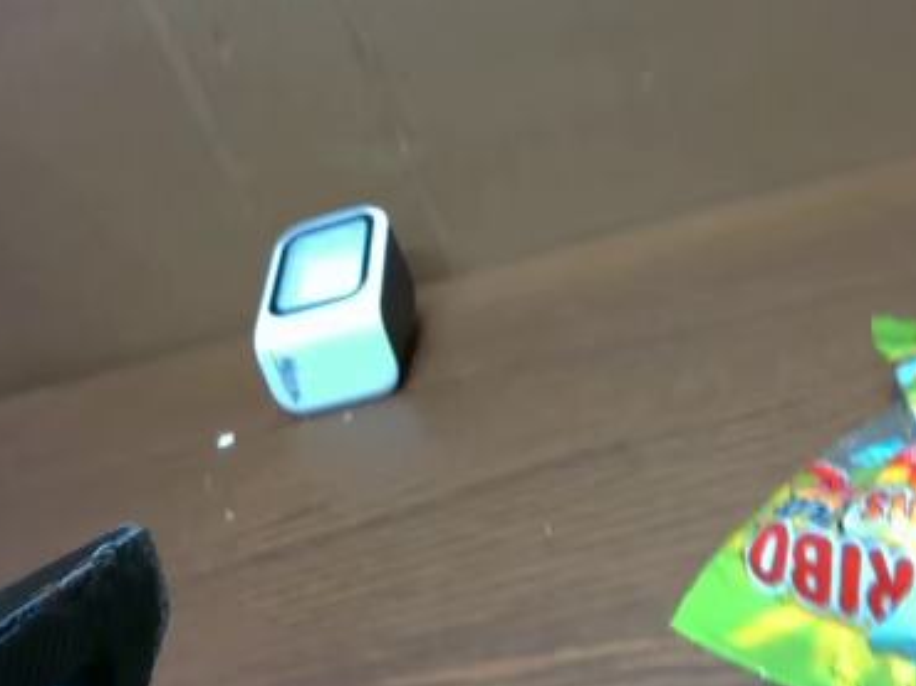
Operator: After going 0.2 metres forward, am I still short of the white barcode scanner? Return a boolean.
Robot: true
Operator: sideways move needed to align with the white barcode scanner? (in m)
Robot: 0.135 to the left
